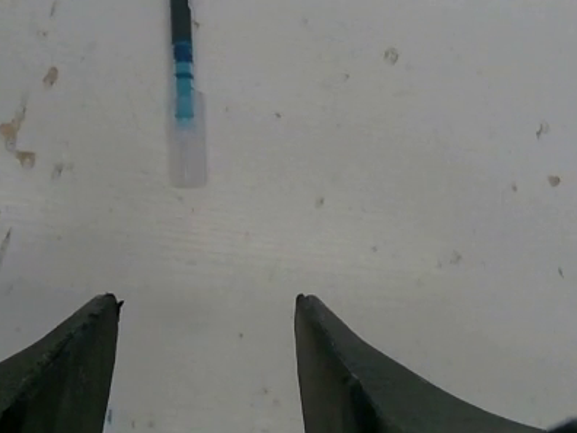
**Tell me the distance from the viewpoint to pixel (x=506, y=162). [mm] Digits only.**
298

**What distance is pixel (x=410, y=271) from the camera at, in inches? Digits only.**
11.1

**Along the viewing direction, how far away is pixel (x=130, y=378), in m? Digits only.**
0.244

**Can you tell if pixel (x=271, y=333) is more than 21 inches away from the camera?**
nope

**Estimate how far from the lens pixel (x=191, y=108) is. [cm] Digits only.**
25.5

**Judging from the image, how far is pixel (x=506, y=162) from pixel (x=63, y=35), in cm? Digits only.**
22.5

